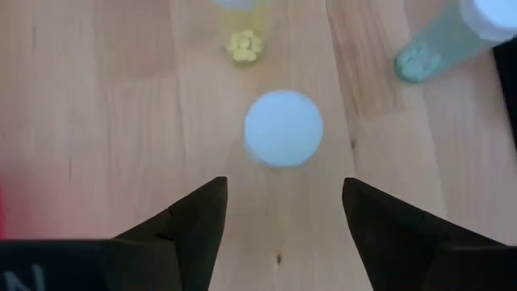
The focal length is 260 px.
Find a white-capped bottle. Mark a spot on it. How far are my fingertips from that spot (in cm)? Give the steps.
Where the fingertips would meet: pixel (285, 194), depth ≈ 11.0 cm
White-capped bottle: pixel (283, 128), depth ≈ 8.6 cm
Ahead = object depth − fingertip depth = 8.6 − 11.0 = -2.4 cm
Right of the fingertips ≈ -0.3 cm
Down from the fingertips ≈ -2.5 cm
Distance = √(ahead² + right² + down²) = √((-2.4)² + (-0.3)² + (-2.5)²) = 3.5 cm
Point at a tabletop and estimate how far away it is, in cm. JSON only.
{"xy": [121, 121], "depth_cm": 15.1}
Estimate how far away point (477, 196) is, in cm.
14.6
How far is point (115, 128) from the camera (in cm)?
15.1
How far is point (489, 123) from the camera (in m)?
0.150
